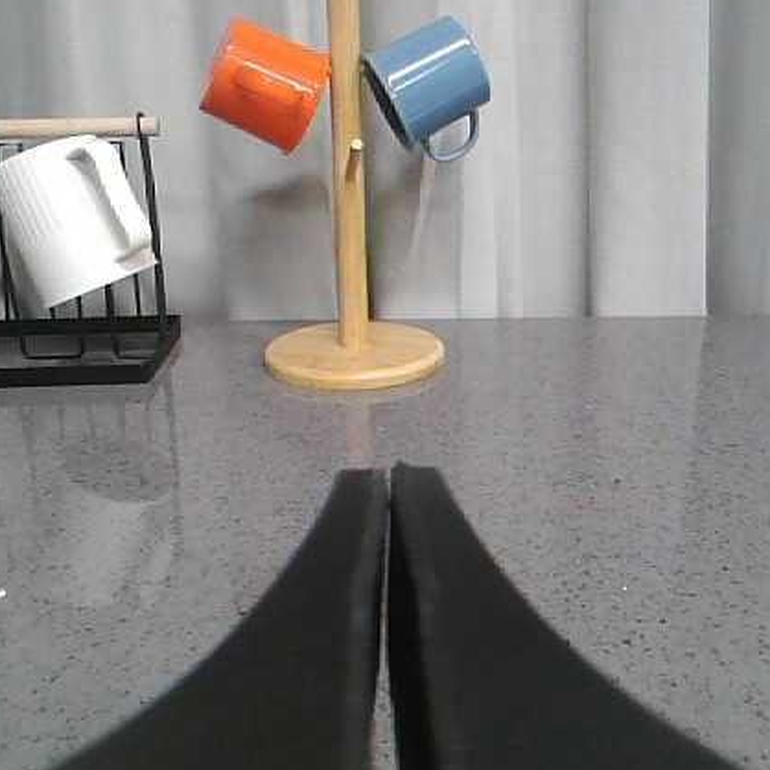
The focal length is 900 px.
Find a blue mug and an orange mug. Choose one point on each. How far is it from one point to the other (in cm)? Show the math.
Blue mug: at (428, 80), depth ≈ 61.6 cm
Orange mug: at (264, 85), depth ≈ 62.0 cm
Gap in the image plane ≈ 11.2 cm
Depth gap = 62.0 − 61.6 = 0.4 cm
Distance = √(gap in the image plane² + depth gap²) = √(11.2² + 0.4²) = 11.2 cm
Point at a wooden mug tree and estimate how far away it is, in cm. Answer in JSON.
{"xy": [349, 153], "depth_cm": 62.0}
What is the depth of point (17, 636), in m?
0.35
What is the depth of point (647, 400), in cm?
58.4
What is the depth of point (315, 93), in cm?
63.2
